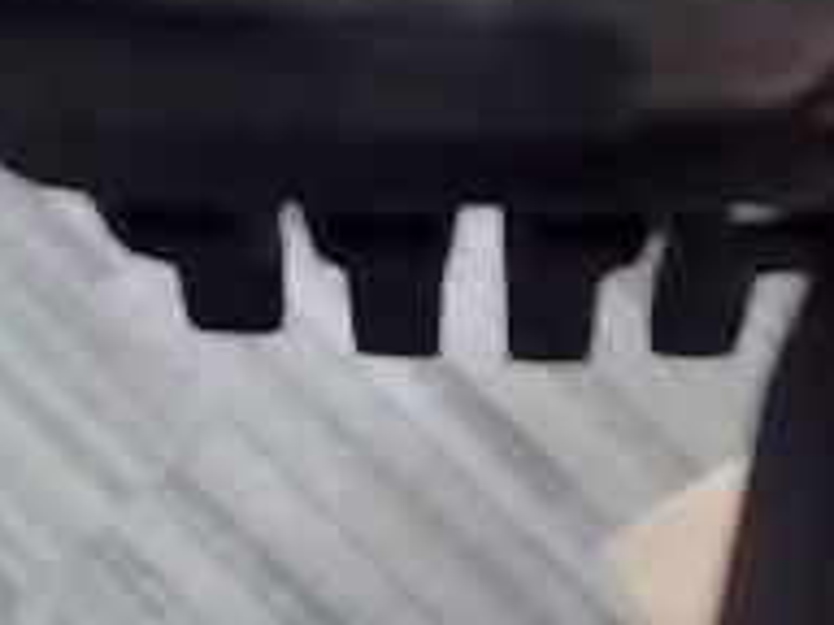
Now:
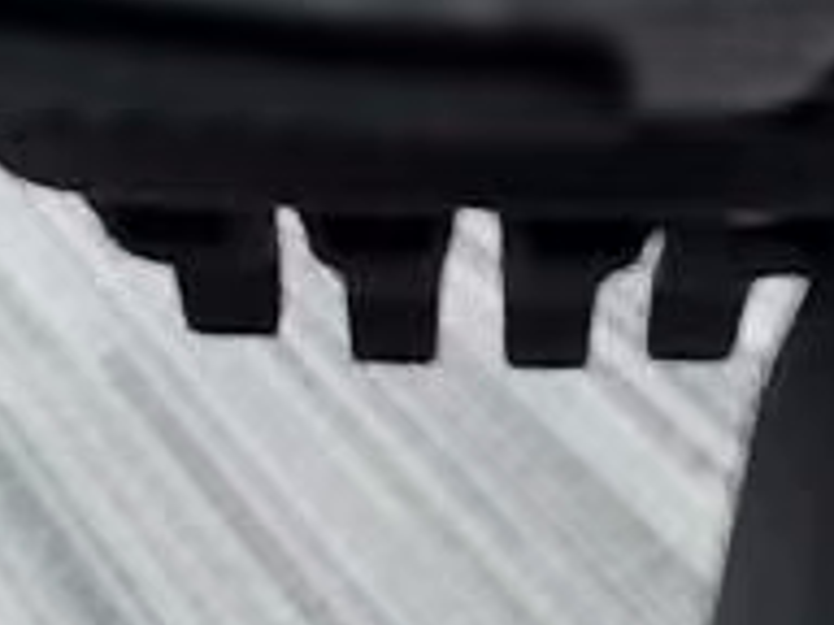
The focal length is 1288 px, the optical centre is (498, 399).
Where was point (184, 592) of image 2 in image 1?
out of view
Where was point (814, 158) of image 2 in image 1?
on the gripper
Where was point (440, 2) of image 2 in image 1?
on the gripper
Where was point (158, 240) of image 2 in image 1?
on the gripper
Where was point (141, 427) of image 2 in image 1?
out of view
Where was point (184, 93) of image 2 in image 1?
on the gripper
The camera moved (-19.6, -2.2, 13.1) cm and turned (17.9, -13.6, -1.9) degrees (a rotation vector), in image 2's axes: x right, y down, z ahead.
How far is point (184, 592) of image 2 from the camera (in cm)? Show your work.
Match in image 1: out of view, so can't triangulate
Depth by eye ≈ 54.0 cm
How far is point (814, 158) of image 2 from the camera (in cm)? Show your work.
Match in image 1: it moves with the camera, so can't triangulate
Depth by eye ≈ 6.1 cm
